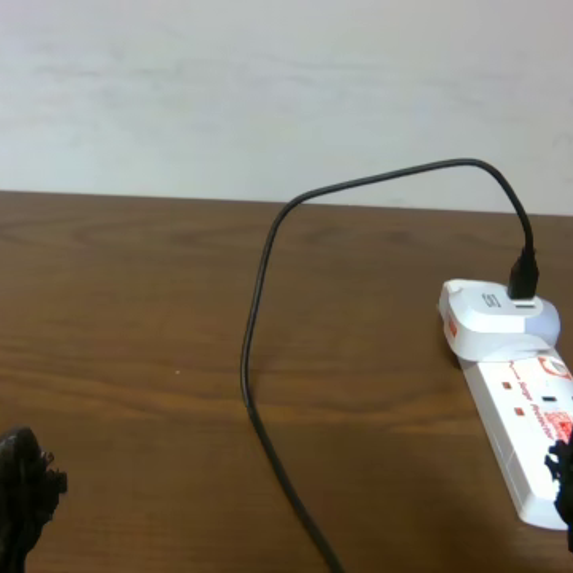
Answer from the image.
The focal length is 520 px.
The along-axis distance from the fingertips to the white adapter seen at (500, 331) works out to 213 mm.
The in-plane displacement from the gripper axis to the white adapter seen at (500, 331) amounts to 130 mm to the right and 91 mm down.
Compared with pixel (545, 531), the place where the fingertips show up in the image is higher.
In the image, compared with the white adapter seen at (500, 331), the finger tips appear lower.
